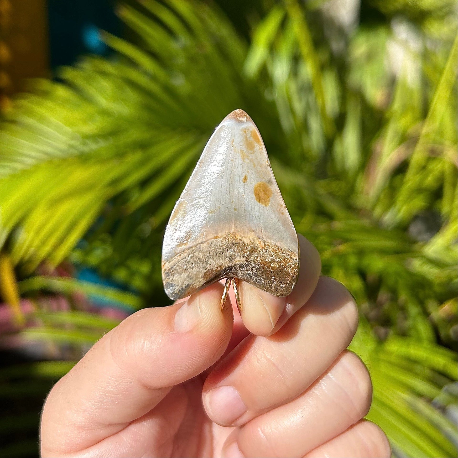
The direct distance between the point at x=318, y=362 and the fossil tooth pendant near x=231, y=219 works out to 61 millimetres.
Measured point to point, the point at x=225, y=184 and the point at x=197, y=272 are 25 millimetres apart.
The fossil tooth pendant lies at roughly 176 millimetres from the camera.
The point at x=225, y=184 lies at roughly 175 millimetres from the camera.
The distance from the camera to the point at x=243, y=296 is 186 millimetres.
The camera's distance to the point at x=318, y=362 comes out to 206 millimetres.
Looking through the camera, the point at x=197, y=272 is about 176 millimetres away.
